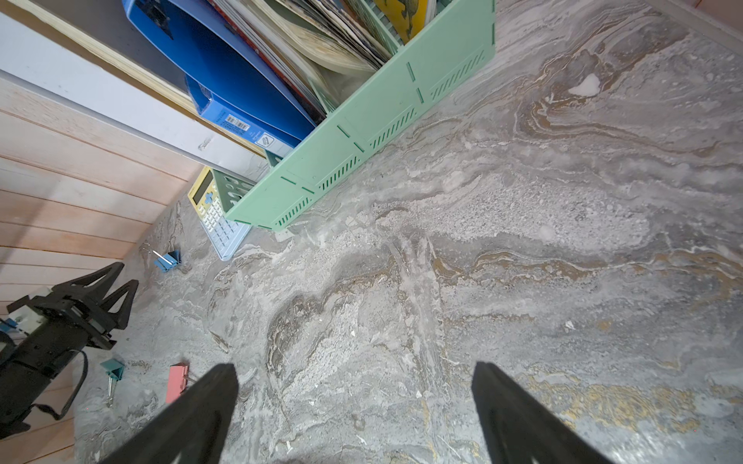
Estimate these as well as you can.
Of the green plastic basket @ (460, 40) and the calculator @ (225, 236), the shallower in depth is the green plastic basket.
